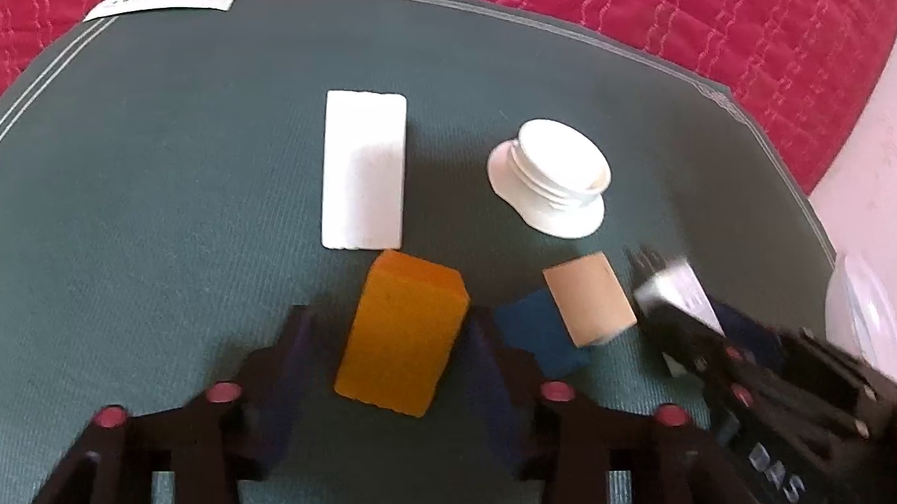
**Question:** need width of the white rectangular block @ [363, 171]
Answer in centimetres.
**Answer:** 3.0 centimetres

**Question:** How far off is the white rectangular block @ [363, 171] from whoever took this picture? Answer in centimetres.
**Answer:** 14.6 centimetres

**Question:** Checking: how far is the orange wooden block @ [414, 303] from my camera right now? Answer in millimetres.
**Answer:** 109 millimetres

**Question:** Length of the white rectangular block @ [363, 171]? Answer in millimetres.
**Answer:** 60 millimetres

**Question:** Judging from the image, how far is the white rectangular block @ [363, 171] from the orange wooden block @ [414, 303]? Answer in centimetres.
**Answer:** 5.7 centimetres

